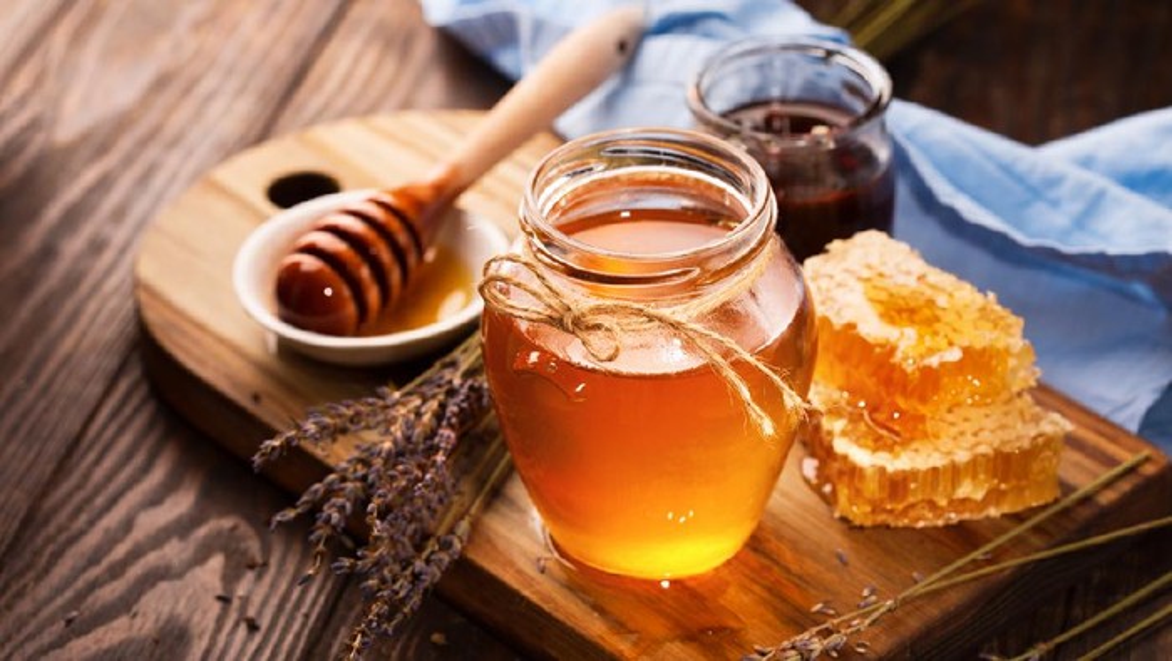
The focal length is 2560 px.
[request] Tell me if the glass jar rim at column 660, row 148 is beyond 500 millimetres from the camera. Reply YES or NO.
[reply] YES.
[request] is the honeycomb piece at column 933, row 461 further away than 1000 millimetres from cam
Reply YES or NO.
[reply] NO.
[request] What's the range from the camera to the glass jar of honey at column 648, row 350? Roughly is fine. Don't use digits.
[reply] Six hundred forty-nine millimetres.
